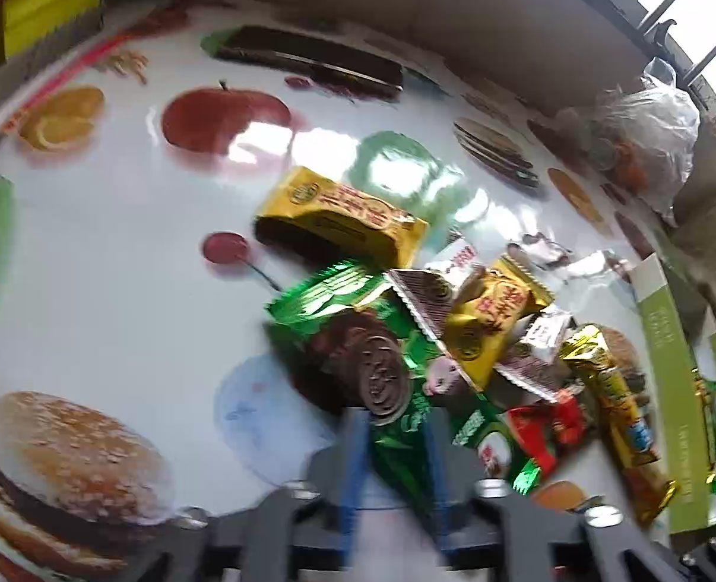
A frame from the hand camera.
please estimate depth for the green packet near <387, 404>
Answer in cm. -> 12.4 centimeters.
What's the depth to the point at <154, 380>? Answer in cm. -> 11.3 centimeters.
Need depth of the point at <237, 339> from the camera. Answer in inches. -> 5.2 inches.
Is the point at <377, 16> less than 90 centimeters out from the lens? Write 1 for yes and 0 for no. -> 1
